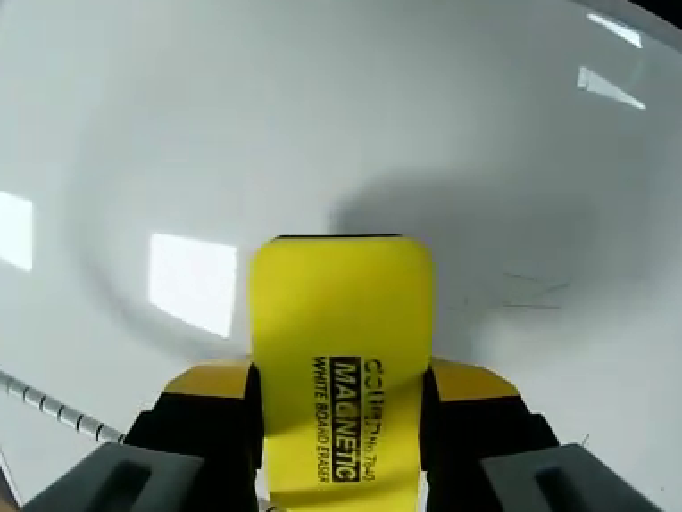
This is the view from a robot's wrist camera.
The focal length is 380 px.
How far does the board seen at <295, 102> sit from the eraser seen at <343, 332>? around 0.097 metres
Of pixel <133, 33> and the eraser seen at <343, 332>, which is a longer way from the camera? pixel <133, 33>
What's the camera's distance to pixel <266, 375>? around 0.097 metres
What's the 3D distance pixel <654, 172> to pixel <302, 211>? around 0.173 metres
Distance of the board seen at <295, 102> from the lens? around 0.144 metres
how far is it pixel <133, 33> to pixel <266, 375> around 0.171 metres
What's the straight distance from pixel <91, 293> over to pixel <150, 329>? around 0.040 metres
